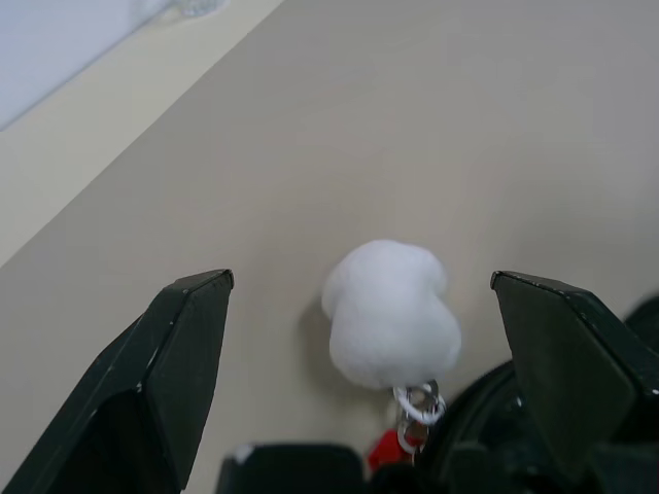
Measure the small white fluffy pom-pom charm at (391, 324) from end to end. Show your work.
Real size ~ 6.2 cm
Endpoints: (378, 240), (402, 386)
Size in pixels = sqrt((402 - 378)**2 + (386 - 240)**2) = 148 px
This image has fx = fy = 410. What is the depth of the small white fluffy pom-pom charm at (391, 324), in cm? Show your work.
Depth = focal length * real size / size in pixels = 410 * 6.2 / 148 = 17.2 cm
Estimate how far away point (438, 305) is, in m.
0.168
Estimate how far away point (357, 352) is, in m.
0.160
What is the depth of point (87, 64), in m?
0.492
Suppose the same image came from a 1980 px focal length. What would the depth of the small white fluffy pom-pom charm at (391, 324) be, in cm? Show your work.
Depth = focal length * real size / size in pixels = 1980 * 6.2 / 148 = 82.9 cm
